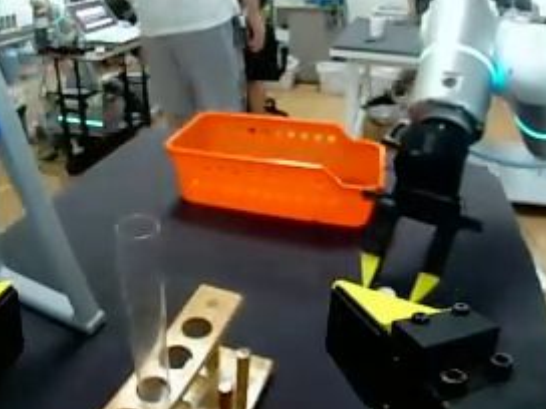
Query: In this picture, how far from the camera is the surface at <29, 395>, in mm? A rough figure will do.
Result: 301 millimeters
Query: distance from camera to the surface at <43, 225>, in mm? A rough figure will do.
Result: 324 millimeters
Query: The surface at <29, 127> or the surface at <197, 63>: which one is farther away from the camera?
Result: the surface at <29, 127>
Query: From where the camera sits, does the surface at <85, 157> lie nearer than the surface at <15, 179>?
Result: no
Query: How far is the surface at <320, 399> from where the picture was taken, in mm? A rough figure will do.
Result: 336 millimeters
